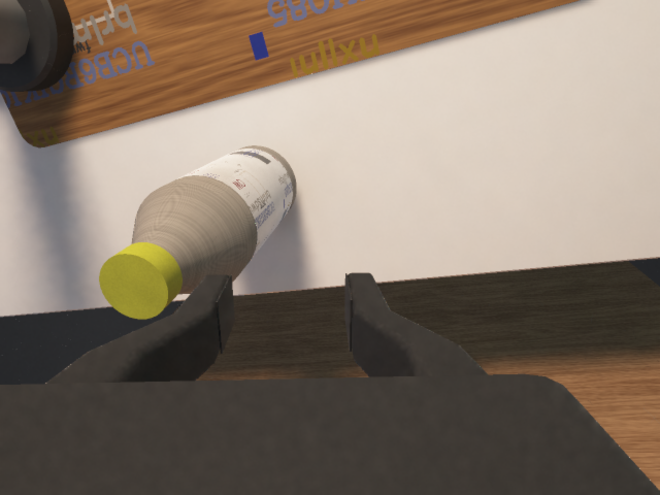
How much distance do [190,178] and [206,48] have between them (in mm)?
134

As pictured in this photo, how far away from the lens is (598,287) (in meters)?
0.608

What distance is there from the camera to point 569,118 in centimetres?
29.4

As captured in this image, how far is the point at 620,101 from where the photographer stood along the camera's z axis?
28.6cm

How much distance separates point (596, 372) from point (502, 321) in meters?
0.132

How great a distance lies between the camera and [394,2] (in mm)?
282

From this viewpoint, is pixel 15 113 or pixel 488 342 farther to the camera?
pixel 488 342

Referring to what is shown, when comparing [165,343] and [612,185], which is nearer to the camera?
[165,343]

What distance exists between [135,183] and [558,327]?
1.640 feet

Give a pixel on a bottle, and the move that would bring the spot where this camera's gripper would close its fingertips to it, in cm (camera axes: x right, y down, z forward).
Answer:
(199, 229), offset (-4.6, -2.6, 4.7)

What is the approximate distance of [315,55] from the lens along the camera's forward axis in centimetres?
30.0

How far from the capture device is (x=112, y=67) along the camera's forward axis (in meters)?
0.322

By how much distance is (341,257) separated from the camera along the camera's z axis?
355mm

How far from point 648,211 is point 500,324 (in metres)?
0.284

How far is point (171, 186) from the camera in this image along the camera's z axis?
0.217 metres

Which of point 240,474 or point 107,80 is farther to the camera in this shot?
point 107,80

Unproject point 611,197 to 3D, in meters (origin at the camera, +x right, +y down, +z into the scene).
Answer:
(0.199, -0.035, 0.309)

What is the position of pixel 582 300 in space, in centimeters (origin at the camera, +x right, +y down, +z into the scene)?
(33.8, 7.1, 58.4)
